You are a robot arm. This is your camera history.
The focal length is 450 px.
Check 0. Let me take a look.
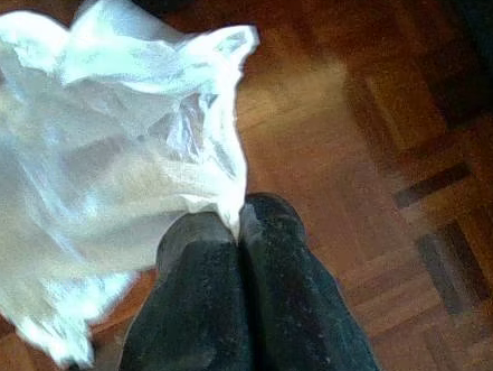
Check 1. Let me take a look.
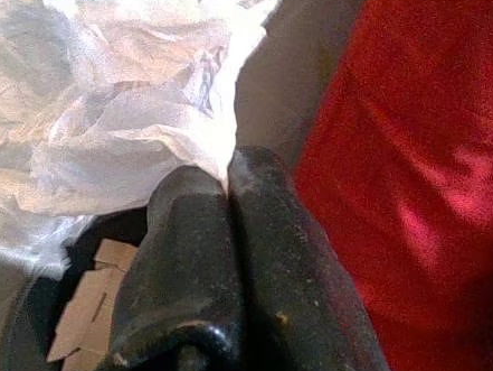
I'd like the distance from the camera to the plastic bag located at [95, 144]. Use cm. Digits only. 10.3
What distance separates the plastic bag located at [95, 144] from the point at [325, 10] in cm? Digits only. 32.8
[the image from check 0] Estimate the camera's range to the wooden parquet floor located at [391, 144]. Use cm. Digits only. 76.5
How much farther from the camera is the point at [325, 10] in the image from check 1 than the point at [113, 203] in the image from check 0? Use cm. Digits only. 26.2
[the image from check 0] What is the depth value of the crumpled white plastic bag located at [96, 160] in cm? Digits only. 12.3
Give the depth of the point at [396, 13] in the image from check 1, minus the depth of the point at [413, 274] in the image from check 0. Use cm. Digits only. -47.6
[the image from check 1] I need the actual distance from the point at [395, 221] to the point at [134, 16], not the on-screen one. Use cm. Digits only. 30.8
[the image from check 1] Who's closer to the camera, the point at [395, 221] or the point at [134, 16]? point at [134, 16]
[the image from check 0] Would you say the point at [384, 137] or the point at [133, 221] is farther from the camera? point at [384, 137]
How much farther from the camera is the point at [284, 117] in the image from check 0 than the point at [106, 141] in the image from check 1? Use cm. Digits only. 62.8
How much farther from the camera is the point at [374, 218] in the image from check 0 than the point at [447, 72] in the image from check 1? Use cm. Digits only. 47.6
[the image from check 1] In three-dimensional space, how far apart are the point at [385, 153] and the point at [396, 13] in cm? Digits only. 9.5
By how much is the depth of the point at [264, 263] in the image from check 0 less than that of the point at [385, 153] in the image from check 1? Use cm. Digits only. 26.2
